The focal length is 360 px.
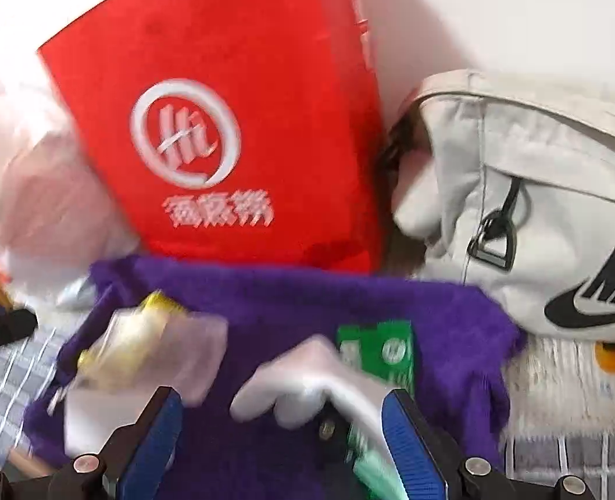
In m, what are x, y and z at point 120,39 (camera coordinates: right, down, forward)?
(-0.118, -0.145, 0.184)

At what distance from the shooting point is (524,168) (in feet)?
0.599

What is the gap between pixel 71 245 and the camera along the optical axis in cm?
30.2

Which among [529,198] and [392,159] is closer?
[529,198]

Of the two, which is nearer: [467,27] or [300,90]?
[300,90]

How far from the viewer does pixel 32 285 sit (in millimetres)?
300

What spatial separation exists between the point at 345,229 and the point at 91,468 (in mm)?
217

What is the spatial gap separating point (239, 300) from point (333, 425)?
0.446 ft

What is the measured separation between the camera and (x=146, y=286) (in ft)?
1.070

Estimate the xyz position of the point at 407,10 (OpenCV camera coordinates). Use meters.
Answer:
(0.083, -0.199, 0.239)

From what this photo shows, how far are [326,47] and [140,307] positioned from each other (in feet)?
0.892

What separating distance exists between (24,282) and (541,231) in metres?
0.461

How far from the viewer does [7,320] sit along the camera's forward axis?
5.01 inches

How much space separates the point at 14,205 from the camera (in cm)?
24.9

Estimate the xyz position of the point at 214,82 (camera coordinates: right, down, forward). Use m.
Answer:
(-0.054, -0.104, 0.197)

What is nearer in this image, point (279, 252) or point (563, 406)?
point (563, 406)

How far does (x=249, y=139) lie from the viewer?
0.221m

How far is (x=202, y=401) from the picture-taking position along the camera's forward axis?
0.782 feet

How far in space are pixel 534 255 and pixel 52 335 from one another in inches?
18.39

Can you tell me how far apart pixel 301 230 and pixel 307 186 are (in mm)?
39

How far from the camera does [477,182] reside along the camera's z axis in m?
0.213
